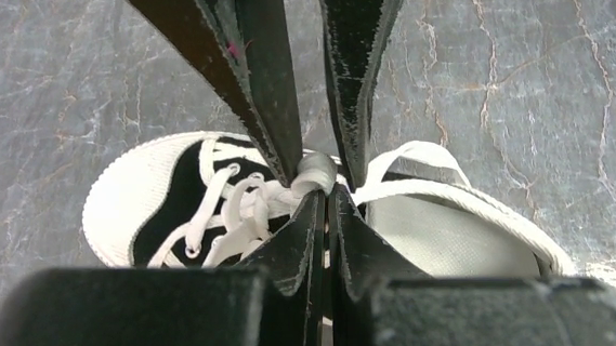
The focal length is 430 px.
[request] Find the true width of the small knot. (in metres)
[reply] 0.013 m
[request] How far apart are the small knot @ (316, 168) and the shoe @ (195, 199) in real space, point to point? (in metres)
[reply] 0.102 m
[request] How far back from the lens is the shoe @ (195, 199)? (in metres)
[reply] 0.214 m
[request] Along the viewing direction, how far away is the small knot? (in metres)
[reply] 0.137 m
